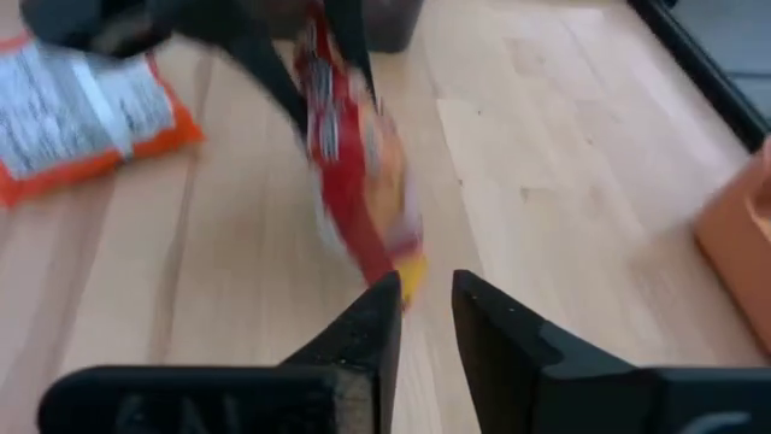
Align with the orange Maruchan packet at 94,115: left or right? Left
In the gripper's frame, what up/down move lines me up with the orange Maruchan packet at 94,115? Up 1.3in
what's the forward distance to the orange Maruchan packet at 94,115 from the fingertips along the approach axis Approximately 5.7in
